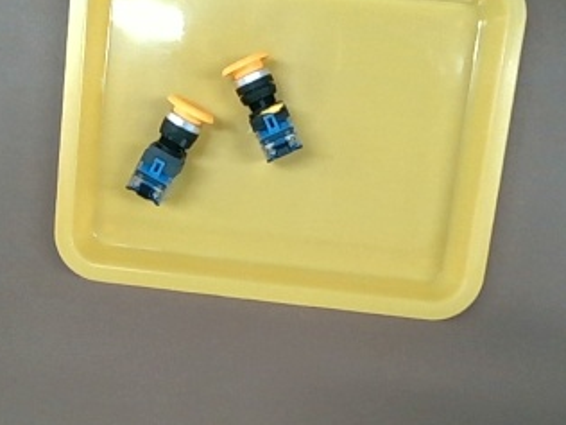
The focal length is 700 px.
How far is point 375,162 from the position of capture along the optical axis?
55.8cm

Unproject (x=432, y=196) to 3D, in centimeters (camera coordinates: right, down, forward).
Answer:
(11.7, -1.3, 56.3)

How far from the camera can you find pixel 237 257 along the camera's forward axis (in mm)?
566

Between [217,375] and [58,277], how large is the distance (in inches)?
6.19

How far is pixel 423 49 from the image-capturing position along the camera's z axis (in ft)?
1.80

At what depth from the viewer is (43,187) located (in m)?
0.56

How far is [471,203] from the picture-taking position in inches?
21.40

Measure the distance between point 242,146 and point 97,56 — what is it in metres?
0.13

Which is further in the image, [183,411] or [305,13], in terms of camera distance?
[183,411]

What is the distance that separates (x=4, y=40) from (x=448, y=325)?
16.78 inches

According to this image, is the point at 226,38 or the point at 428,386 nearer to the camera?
the point at 226,38

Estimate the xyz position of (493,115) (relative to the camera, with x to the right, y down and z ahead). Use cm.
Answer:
(15.5, -7.2, 53.1)

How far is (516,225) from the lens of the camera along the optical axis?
0.57 meters

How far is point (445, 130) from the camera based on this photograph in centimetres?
55.6

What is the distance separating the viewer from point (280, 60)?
547 millimetres

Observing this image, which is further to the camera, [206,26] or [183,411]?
[183,411]

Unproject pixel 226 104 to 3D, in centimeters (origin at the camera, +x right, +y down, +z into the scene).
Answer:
(-4.5, -8.5, 55.0)

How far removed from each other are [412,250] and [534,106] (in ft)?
0.47

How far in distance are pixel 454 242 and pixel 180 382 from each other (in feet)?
0.83

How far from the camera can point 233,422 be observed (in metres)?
0.58

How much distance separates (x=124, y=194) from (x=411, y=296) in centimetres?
24.3
